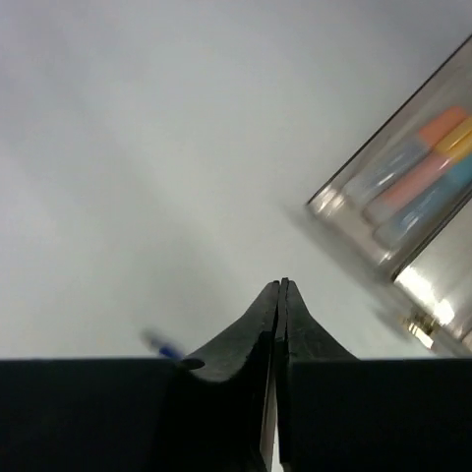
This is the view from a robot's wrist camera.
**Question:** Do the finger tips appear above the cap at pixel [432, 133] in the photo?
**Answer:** No.

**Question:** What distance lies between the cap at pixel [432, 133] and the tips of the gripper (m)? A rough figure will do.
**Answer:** Approximately 0.23 metres.

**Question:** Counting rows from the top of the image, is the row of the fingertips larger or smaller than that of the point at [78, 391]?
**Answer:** Smaller.

